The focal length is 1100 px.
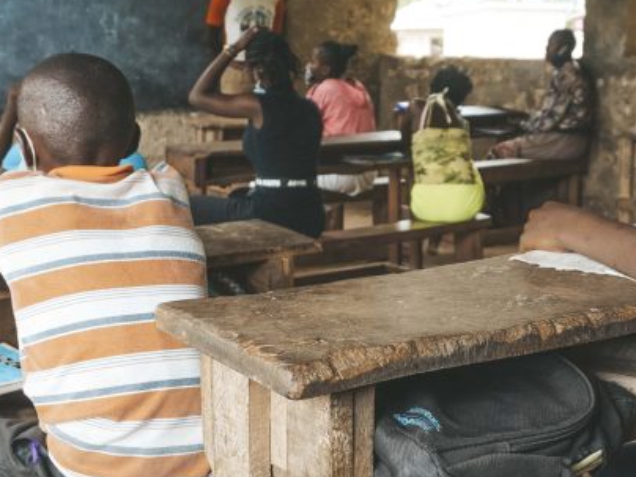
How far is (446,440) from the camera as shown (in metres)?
1.33

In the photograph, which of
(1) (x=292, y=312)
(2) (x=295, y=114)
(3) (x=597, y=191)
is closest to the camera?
(1) (x=292, y=312)

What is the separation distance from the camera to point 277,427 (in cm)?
138

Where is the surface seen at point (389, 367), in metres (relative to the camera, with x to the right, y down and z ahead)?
(0.08, 0.14, 1.23)

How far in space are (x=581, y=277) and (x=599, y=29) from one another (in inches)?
272

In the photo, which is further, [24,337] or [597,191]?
[597,191]

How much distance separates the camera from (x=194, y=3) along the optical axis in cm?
895

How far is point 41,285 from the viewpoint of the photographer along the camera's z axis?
179cm

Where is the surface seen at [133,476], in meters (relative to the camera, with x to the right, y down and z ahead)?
(-0.30, 0.39, 1.83)

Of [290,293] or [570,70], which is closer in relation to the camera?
[290,293]

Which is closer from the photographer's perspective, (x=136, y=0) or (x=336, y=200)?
(x=336, y=200)

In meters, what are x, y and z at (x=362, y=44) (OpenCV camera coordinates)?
(0.41, -1.73, 9.90)

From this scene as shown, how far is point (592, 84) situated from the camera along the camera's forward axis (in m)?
7.04

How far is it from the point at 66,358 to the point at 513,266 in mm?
724

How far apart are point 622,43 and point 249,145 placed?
4.48m

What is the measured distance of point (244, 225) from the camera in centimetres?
270

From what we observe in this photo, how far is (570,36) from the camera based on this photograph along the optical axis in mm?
6898

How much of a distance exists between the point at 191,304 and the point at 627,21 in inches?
277

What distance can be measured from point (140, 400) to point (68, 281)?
8.8 inches

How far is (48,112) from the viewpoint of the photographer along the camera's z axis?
1.92 m

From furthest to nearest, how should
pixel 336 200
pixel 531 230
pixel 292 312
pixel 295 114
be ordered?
1. pixel 336 200
2. pixel 295 114
3. pixel 531 230
4. pixel 292 312

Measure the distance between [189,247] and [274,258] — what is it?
24.4 inches

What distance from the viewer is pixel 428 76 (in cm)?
949
